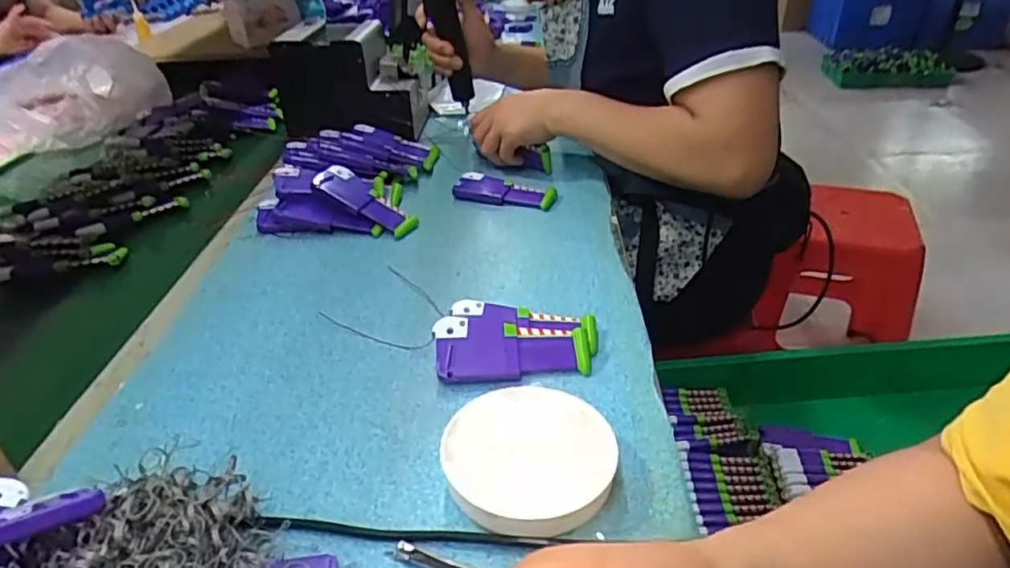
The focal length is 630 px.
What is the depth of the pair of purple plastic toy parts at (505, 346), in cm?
50.7
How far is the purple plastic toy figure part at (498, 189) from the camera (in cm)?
75.7
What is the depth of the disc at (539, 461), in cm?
39.9
